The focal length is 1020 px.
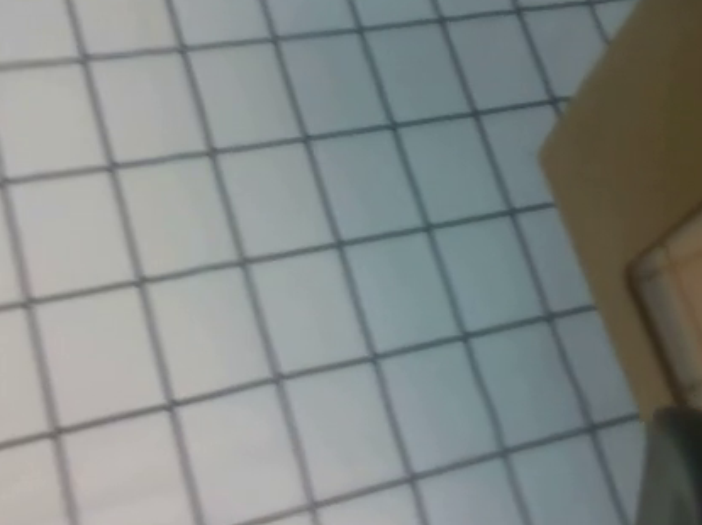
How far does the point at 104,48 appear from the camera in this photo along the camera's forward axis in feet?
1.344

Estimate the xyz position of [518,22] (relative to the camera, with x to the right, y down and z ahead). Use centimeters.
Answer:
(7.6, -11.0, 47.6)

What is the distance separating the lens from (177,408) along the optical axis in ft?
1.190

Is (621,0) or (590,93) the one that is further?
(621,0)

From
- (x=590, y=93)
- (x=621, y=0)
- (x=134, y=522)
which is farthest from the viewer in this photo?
(x=621, y=0)

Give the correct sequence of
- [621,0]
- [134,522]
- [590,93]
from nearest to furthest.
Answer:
1. [590,93]
2. [134,522]
3. [621,0]

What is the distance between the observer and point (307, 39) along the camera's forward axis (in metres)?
0.440

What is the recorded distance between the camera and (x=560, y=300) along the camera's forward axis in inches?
16.79

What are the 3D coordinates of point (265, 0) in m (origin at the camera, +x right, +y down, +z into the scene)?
(-0.037, -0.112, 0.440)

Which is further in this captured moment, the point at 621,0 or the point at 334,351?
the point at 621,0

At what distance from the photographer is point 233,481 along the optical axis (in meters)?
0.359

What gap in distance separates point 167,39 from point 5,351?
14.6 centimetres

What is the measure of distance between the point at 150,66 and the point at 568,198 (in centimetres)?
20.2

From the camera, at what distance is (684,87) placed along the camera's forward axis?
21.6cm

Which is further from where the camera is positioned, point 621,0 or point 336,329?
point 621,0

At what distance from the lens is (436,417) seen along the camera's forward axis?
391 mm

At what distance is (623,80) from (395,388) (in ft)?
0.600

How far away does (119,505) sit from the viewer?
13.57 inches

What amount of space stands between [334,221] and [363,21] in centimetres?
9.9

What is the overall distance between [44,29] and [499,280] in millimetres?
208

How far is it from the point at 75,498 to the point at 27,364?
0.050m

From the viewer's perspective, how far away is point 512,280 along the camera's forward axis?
16.70 inches

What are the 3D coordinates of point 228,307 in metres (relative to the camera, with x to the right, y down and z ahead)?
(-0.046, 0.017, 0.383)
